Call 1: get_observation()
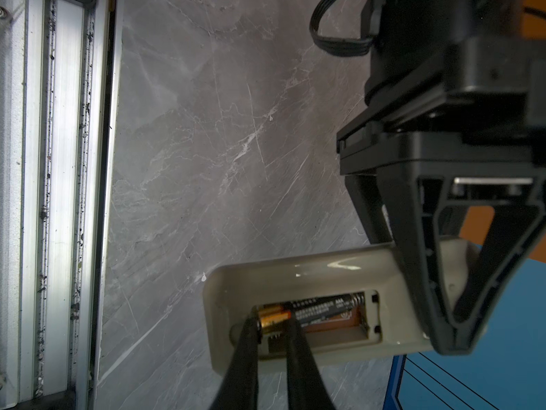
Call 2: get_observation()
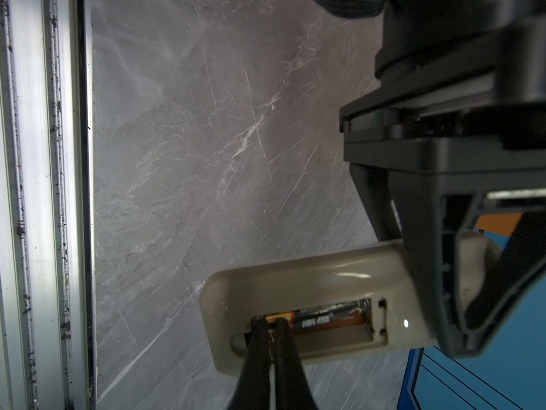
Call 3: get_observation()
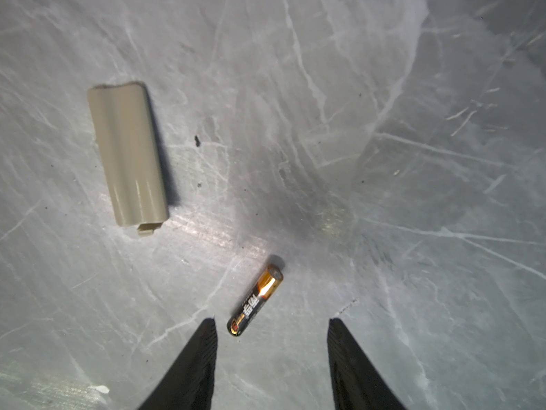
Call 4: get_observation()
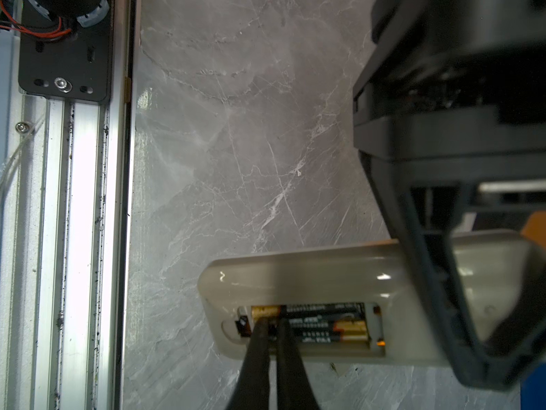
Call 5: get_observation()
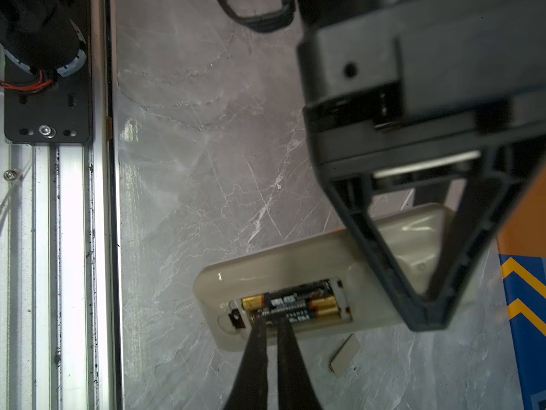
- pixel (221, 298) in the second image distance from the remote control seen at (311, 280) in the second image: 1.5 in
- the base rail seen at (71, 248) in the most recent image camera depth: 9.9 in
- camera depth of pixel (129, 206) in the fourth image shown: 9.9 in
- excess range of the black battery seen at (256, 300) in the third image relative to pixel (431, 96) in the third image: 1.0 in
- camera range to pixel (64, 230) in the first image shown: 10.4 in
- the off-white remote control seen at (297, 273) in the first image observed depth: 4.1 in
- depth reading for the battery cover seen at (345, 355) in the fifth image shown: 13.7 in
